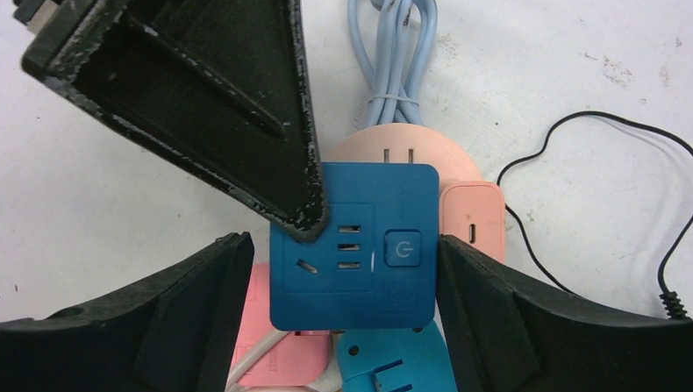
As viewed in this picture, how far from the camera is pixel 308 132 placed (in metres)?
0.114

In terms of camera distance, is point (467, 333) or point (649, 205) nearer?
point (467, 333)

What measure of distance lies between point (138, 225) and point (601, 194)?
11.86 inches

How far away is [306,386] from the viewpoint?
21.1 centimetres

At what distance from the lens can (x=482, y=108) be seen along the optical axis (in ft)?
0.871

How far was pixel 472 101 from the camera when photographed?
26.7 centimetres

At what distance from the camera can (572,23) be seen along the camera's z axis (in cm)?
28.5

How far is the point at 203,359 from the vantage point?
0.101 meters

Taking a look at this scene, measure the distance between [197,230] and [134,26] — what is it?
0.577ft

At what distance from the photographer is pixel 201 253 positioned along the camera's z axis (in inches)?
4.60

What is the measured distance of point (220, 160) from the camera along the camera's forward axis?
0.358 feet

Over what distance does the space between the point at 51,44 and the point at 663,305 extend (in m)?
0.299

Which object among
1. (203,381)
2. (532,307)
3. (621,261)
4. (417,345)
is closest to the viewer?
(532,307)

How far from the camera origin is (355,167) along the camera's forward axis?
0.129 m

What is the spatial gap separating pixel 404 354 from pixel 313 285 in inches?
3.61

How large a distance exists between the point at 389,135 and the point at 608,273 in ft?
0.529

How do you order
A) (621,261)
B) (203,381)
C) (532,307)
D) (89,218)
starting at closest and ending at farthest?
1. (532,307)
2. (203,381)
3. (621,261)
4. (89,218)

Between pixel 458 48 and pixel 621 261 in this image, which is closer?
pixel 621 261

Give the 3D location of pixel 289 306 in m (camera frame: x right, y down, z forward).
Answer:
(-0.019, 0.037, 0.129)

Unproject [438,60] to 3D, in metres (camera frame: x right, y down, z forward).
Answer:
(0.068, -0.100, 0.280)

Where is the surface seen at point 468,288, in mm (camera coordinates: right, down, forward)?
(34, 26, 105)

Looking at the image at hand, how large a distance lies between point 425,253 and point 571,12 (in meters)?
0.267

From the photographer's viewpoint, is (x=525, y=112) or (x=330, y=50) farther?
(x=330, y=50)
